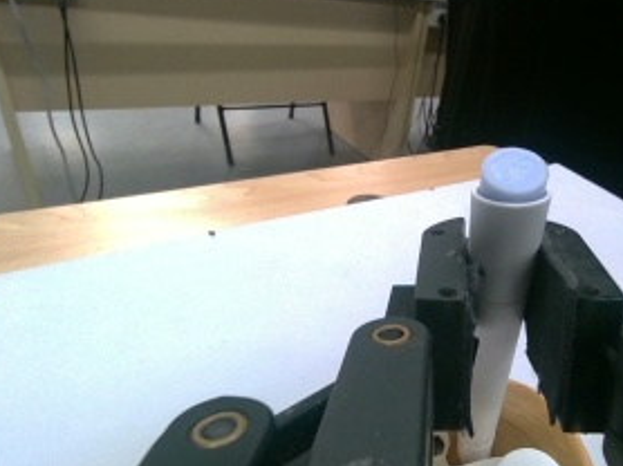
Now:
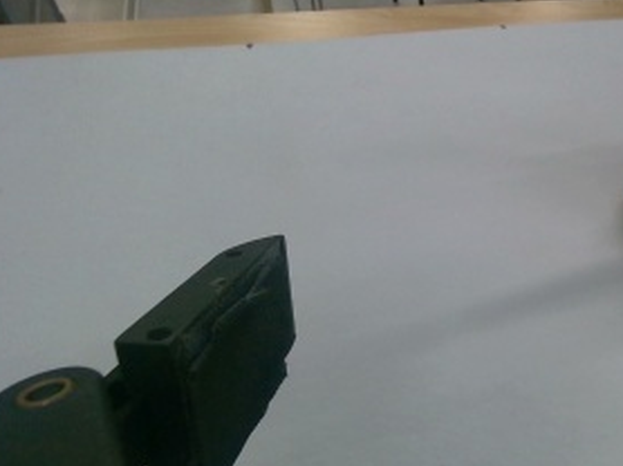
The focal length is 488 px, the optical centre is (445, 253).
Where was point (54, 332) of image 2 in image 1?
out of view
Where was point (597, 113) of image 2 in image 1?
[308, 357]
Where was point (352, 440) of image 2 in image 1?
out of view
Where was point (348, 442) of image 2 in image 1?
out of view
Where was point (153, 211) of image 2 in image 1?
out of view
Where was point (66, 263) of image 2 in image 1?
out of view
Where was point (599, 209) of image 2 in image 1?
out of view
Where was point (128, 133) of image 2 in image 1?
out of view
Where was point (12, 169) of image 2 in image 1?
out of view
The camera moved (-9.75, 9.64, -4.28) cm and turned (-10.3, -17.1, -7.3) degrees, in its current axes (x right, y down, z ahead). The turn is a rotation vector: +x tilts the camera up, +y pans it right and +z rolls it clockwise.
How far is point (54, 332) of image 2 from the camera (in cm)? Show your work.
Match in image 1: out of view, so can't triangulate
Estimated depth: about 17.5 cm
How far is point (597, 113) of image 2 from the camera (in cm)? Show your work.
Match in image 1: (308, 357)
Lens distortion: small
Corrected for the turn = (308, 357) rotated by (10.3, 17.1, 7.3) degrees = (452, 257)
Disparity in x = 452 - 597 = -145 px
Pixels from centre = 452 - 445 = 7 px
Depth = (focal length * move right - pixels from centre * move ahead) / disparity = (488 * (-9.75) - 7 * (-4.28)) / (-145) = (-4758 - (-29.96)) / (-145) = -4728.04 / (-145) = 32.6 cm
